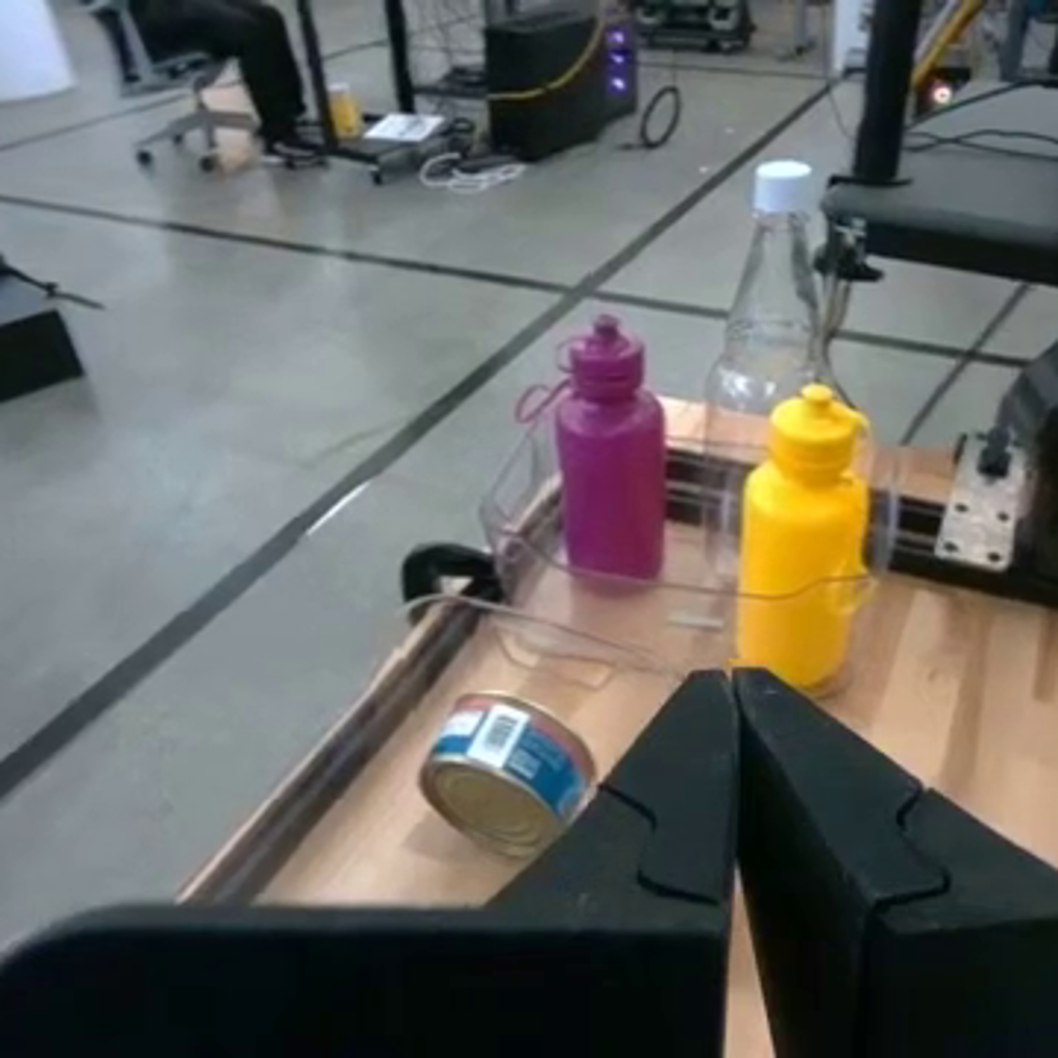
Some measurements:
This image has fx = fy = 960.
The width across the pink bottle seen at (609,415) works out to 7.0 centimeters.
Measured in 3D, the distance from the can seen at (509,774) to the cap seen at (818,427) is 24.2 centimeters.
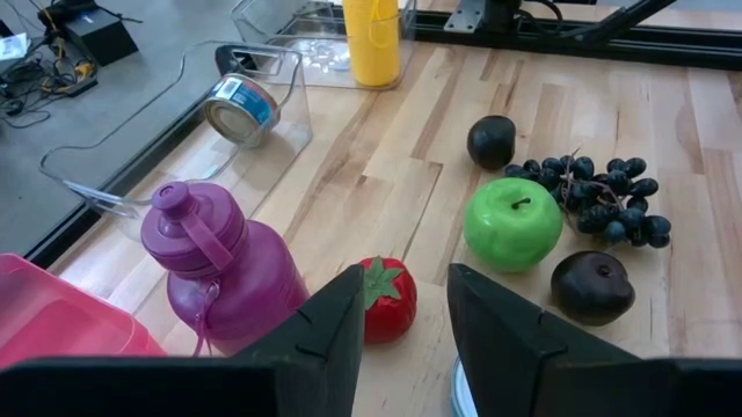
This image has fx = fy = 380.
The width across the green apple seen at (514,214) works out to 7.7 centimeters.
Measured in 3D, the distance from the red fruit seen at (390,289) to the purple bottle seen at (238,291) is 11.6 centimeters.
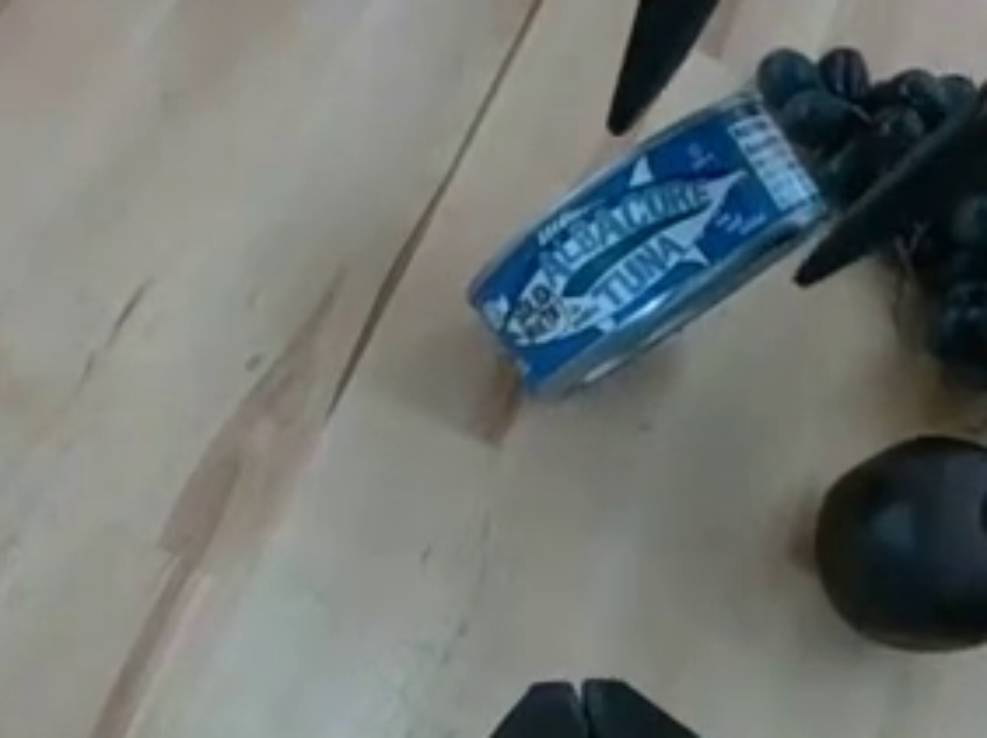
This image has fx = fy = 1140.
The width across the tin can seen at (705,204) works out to 3.6 centimeters.
